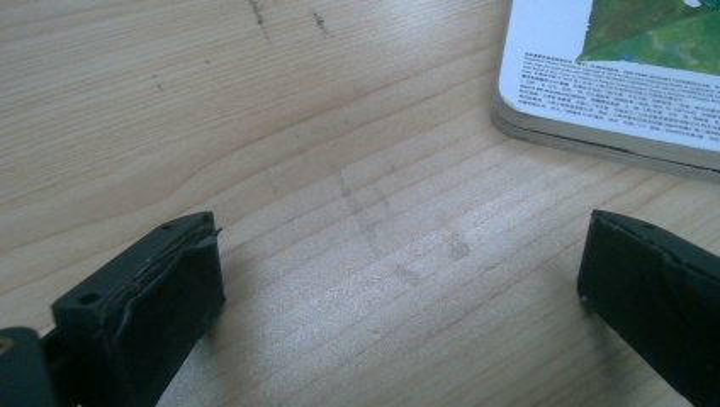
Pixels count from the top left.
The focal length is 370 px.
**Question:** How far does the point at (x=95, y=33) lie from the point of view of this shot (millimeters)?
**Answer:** about 142 mm

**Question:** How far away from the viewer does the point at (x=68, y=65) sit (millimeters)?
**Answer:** about 135 mm

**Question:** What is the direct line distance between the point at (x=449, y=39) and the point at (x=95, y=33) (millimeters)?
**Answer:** about 136 mm

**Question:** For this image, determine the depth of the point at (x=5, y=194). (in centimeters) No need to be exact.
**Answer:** about 11 cm

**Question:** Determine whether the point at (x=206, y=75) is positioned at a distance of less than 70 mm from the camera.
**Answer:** no

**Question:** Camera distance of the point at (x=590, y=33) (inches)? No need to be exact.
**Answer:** about 5 in

